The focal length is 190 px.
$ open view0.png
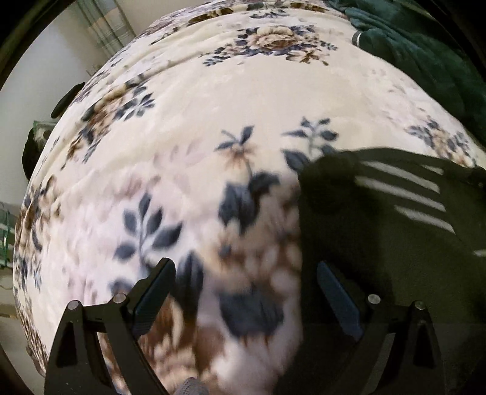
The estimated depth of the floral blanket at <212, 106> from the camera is 197 mm.
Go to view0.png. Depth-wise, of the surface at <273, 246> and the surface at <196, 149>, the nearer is the surface at <273, 246>.
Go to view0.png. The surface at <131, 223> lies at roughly 159 mm from the camera.
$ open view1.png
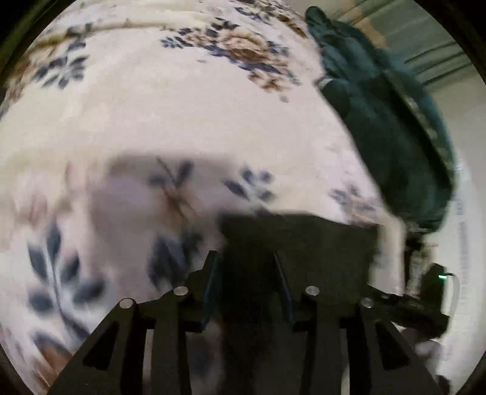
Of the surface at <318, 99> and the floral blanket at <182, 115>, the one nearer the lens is the floral blanket at <182, 115>.
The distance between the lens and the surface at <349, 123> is 327 mm.
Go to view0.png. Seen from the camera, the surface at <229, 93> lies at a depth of 202 mm.
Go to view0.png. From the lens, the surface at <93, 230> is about 162 mm away.
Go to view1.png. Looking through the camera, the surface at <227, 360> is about 126 mm away.
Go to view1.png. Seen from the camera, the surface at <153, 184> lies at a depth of 130 mm.
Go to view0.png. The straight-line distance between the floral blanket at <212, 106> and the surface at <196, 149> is 65 mm.
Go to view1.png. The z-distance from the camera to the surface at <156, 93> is 143 mm.
